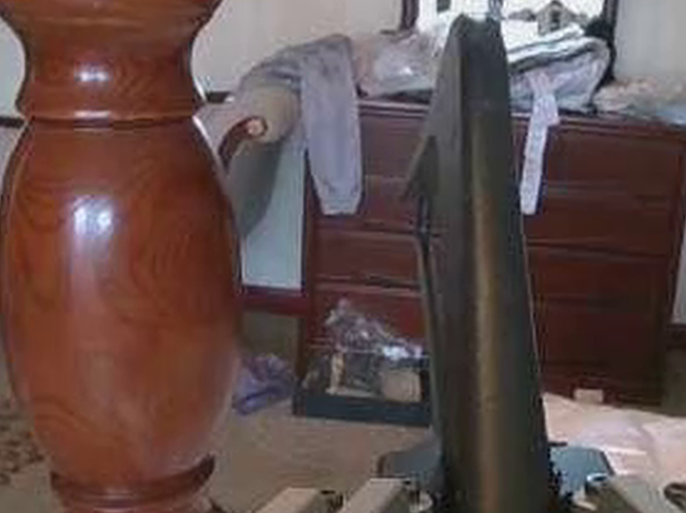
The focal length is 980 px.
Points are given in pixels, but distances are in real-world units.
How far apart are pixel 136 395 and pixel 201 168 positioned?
0.259ft

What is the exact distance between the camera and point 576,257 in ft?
9.637

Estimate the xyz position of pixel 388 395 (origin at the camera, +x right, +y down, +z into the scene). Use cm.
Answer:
(14.1, 41.3, 289.3)

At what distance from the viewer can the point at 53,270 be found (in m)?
0.318

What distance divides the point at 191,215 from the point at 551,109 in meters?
2.567

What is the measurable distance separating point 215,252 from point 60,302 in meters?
0.053

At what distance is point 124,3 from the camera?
30.3 cm

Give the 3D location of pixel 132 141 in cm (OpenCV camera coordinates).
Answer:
(-6.6, -3.7, 31.6)

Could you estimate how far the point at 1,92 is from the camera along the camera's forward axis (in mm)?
3561

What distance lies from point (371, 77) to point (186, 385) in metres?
2.637

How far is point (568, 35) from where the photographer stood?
3.079 m

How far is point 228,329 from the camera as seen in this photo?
350 millimetres

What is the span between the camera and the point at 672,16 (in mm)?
3138

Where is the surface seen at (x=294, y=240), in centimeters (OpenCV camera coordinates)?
(-16.6, -5.9, 356.1)

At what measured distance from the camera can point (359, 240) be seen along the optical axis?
3.021 m

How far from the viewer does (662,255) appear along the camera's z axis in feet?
9.502
